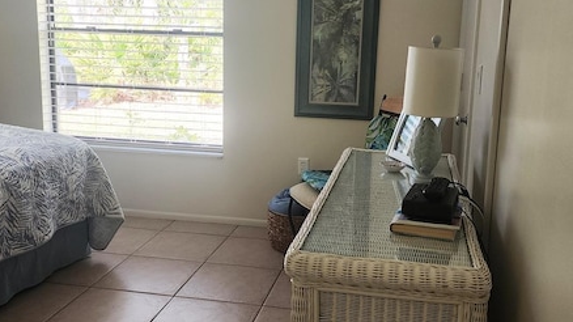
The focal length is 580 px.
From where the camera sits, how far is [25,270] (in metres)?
2.79

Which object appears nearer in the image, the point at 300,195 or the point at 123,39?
the point at 300,195

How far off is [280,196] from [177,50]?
46.6 inches

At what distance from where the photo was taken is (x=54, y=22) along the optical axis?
12.8ft

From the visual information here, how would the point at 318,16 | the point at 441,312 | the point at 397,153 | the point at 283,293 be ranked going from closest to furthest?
the point at 441,312
the point at 397,153
the point at 283,293
the point at 318,16

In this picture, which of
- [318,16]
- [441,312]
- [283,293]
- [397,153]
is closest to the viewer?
[441,312]

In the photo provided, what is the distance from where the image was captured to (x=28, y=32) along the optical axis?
3.87 metres

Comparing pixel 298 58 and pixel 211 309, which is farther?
pixel 298 58

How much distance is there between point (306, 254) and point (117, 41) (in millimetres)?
2845

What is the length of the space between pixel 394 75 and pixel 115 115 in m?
1.89

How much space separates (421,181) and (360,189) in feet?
0.70

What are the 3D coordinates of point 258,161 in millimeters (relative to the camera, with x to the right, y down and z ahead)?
(-182, 3, 3774)

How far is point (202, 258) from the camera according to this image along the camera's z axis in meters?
3.33

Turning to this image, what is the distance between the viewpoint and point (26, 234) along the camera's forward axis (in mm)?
2593

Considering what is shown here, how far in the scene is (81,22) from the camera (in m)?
3.84

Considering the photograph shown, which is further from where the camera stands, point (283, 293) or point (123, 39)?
point (123, 39)

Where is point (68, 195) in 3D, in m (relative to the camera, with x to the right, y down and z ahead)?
(-1.09, 0.17, 2.92)

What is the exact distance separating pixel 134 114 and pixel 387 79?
5.60 ft

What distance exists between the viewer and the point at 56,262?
3022mm

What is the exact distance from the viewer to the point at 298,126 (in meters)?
3.66

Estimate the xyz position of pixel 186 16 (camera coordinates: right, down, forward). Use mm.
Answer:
(-638, -922, 3691)

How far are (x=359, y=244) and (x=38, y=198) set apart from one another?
1755 mm

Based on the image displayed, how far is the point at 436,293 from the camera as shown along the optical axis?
138 centimetres
